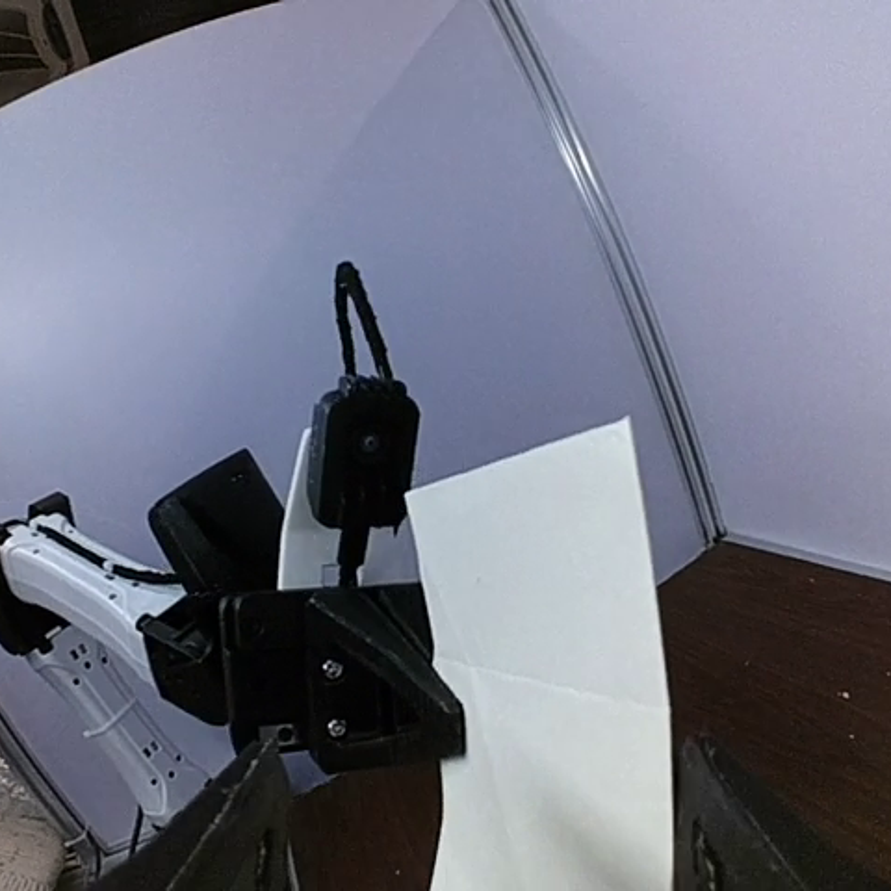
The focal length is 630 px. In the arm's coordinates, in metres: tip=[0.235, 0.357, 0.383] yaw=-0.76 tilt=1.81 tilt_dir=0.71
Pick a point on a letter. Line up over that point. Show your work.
Letter: pixel (554, 633)
Where the gripper would land: below the picture
Error right in the picture ≈ 0.019 m
Error up in the picture ≈ 0.028 m
Picture right, in the arm's axes = (cos(yaw), sin(yaw)) = (cos(-0.76), sin(-0.76)) = (0.725, -0.689)
Picture up, in the arm's axes = (-sin(yaw), cos(yaw)) = (0.689, 0.725)
Move = error right · picture right + error up · picture up = 0.019 · (0.725, -0.689) + 0.028 · (0.689, 0.725) = (0.033, 0.007) m
Goal = tip + move = (0.235, 0.357) + (0.033, 0.007) = (0.268, 0.364) m
Distance to move = √(0.033² + 0.007²) = 0.034 m
Lined up already (within 0.02 m)? 0.034 ≥ 0.02, so no
